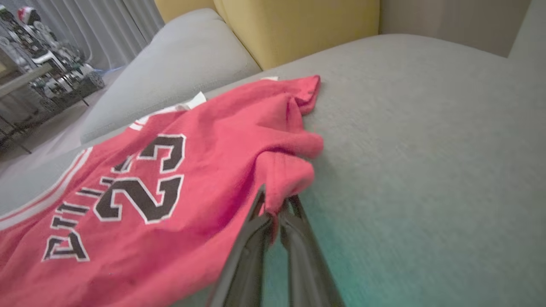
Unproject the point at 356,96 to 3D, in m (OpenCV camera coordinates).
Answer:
(0.100, -0.089, 0.251)

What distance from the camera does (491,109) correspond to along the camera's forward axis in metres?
0.192

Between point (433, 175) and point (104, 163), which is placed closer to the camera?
point (433, 175)

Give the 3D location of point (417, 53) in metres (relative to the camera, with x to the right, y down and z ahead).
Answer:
(0.215, -0.176, 0.305)

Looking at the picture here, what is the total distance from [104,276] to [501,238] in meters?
0.264

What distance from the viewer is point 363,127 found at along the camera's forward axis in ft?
0.692

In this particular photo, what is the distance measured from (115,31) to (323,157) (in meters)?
4.036

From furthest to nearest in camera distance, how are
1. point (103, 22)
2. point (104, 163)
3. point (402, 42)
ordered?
point (103, 22), point (402, 42), point (104, 163)

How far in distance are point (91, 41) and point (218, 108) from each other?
4095 millimetres

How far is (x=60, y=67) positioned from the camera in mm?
2139

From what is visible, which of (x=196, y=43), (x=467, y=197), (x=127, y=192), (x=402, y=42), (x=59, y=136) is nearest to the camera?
(x=467, y=197)

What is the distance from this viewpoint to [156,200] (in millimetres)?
184

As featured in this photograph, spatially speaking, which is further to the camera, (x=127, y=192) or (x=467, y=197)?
(x=127, y=192)

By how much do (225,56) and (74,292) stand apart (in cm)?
66.4

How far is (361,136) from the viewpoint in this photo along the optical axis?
204 mm

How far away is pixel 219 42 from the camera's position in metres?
0.766

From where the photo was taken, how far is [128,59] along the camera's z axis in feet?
10.318

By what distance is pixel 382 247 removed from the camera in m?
0.139

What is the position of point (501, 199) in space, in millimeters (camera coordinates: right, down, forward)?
(160, 20, 141)

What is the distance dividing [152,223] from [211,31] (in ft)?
3.435

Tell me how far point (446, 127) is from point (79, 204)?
362 millimetres

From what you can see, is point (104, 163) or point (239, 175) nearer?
point (239, 175)

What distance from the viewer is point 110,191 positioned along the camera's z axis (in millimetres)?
188
